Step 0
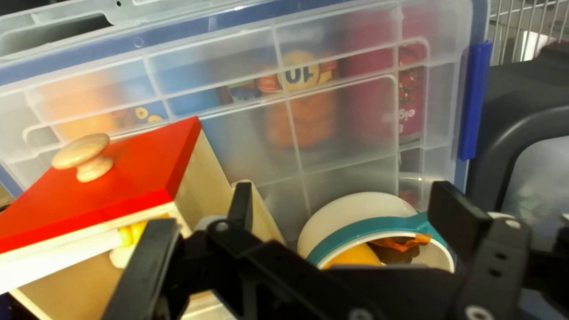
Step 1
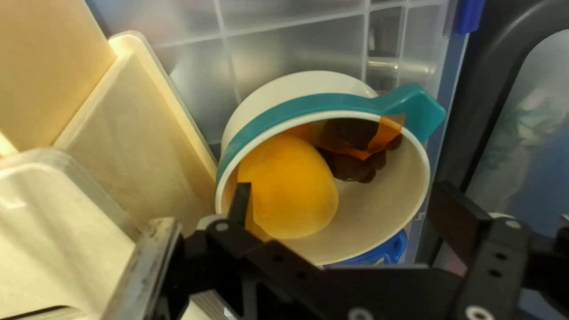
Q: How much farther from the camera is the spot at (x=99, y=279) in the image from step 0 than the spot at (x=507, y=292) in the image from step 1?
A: 16.2 centimeters.
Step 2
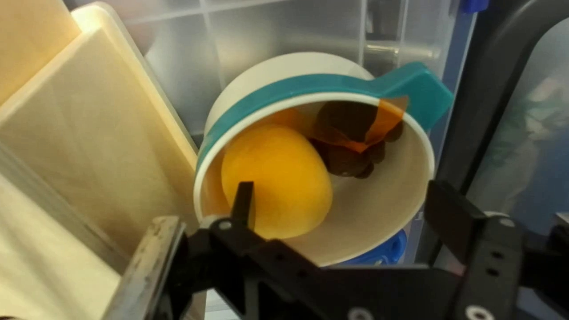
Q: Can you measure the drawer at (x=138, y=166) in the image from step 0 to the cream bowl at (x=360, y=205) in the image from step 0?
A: Approx. 17.6 centimeters.
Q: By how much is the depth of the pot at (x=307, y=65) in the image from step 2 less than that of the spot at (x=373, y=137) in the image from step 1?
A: 2.5 centimeters.
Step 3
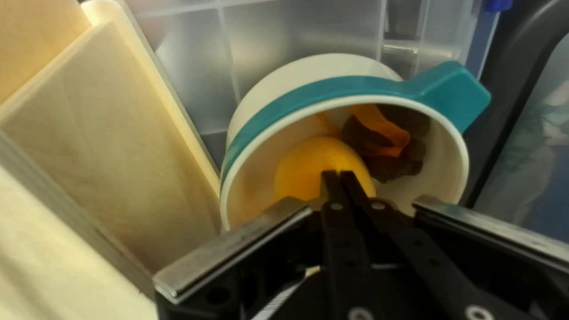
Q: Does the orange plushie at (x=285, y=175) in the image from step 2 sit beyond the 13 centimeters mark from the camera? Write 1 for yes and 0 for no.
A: 1
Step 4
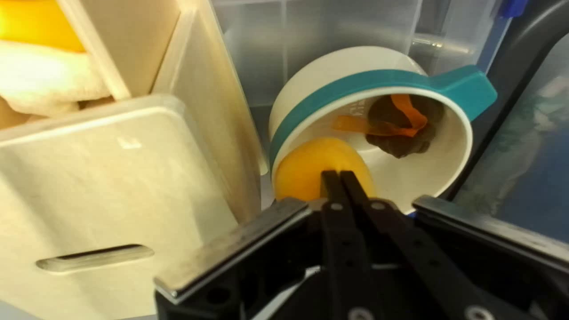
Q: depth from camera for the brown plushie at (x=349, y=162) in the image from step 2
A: Approx. 19.8 centimeters.
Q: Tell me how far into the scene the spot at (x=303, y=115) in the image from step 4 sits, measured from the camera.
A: Approx. 18.0 centimeters.
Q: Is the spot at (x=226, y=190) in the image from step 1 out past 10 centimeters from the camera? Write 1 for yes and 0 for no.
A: 1
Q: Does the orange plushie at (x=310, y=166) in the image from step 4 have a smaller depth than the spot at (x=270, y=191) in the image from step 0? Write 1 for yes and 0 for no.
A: 1
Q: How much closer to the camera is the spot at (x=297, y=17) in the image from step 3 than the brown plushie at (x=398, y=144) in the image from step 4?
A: 6.1 centimeters.
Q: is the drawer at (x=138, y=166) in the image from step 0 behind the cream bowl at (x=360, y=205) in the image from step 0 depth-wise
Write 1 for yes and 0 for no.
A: 0
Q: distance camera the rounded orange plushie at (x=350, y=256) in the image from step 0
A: Approx. 27.3 centimeters.
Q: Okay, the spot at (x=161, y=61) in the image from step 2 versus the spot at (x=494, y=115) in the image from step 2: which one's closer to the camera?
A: The spot at (x=161, y=61) in the image from step 2.
